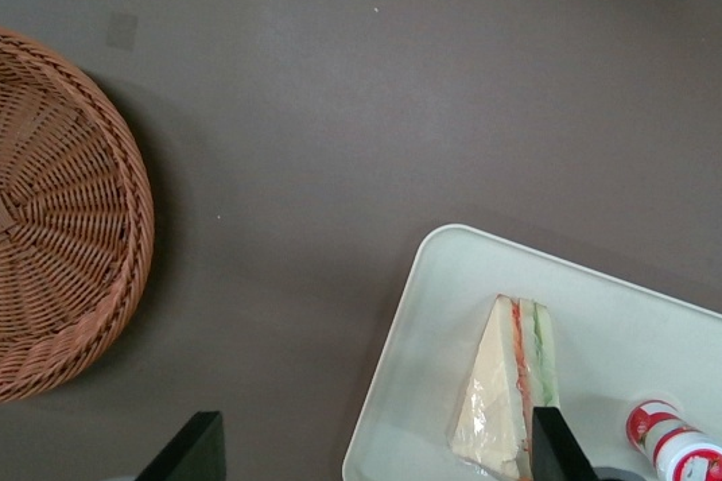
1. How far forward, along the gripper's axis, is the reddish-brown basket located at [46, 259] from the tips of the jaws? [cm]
Approximately 27.5 centimetres.
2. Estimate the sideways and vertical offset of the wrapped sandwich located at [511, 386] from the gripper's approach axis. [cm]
8.7 centimetres to the right, 10.7 centimetres down.
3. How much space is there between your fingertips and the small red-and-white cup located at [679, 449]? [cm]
Approximately 33.0 centimetres.
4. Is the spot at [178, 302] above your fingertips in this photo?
Yes.
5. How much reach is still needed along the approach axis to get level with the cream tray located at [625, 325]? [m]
Approximately 0.286 metres.
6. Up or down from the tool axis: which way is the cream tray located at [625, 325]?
Down.
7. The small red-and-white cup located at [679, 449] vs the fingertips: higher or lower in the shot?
Lower.
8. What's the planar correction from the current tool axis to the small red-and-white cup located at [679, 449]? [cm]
21.2 centimetres to the right, 15.1 centimetres down.
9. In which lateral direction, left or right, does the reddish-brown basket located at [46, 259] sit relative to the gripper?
Left.
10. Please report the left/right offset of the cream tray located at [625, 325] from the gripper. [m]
0.201 metres to the right.
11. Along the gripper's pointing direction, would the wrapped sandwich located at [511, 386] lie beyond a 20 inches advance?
No.
